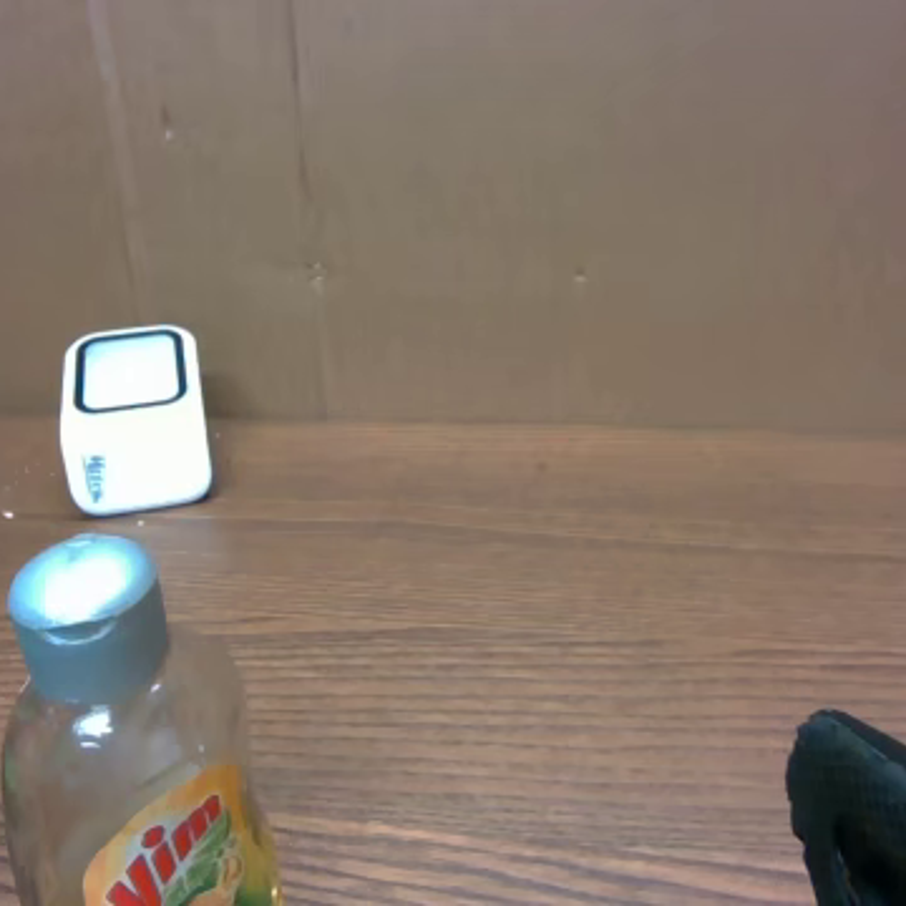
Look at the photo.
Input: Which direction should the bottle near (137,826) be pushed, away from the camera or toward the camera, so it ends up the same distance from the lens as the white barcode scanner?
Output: away from the camera
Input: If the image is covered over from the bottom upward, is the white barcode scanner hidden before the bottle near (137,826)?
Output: no
